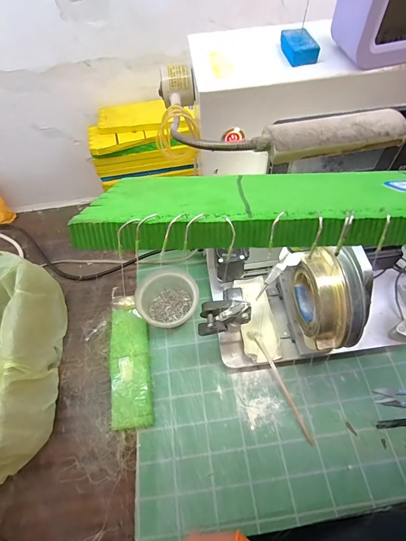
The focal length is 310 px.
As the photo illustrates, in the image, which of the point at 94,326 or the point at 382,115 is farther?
the point at 94,326

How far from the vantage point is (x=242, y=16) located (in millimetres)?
443

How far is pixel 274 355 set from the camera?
446 millimetres

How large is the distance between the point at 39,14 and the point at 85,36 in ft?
0.191

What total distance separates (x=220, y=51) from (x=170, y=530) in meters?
0.526

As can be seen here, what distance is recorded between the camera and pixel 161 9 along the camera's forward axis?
0.424m

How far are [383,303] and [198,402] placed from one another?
0.327m

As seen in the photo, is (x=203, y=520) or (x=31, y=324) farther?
(x=31, y=324)

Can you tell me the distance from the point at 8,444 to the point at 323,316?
385 millimetres

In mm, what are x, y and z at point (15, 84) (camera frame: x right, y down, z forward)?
(-288, -286, 470)

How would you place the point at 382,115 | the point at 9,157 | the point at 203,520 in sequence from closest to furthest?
the point at 382,115 → the point at 203,520 → the point at 9,157

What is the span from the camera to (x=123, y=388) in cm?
44.9

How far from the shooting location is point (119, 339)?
1.601 feet

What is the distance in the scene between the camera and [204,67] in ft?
0.878

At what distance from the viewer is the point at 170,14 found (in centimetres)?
42.8

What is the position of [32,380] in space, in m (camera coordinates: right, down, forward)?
(-0.229, 0.148, 0.413)

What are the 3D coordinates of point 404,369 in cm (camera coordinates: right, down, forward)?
(29.7, 14.5, 45.3)

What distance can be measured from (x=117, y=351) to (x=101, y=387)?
56 mm

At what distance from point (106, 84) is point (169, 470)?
0.574m

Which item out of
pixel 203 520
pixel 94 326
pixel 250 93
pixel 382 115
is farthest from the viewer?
pixel 94 326

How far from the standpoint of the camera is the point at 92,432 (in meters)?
0.433

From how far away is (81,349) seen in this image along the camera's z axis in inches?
19.55

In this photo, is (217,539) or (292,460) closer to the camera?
(217,539)
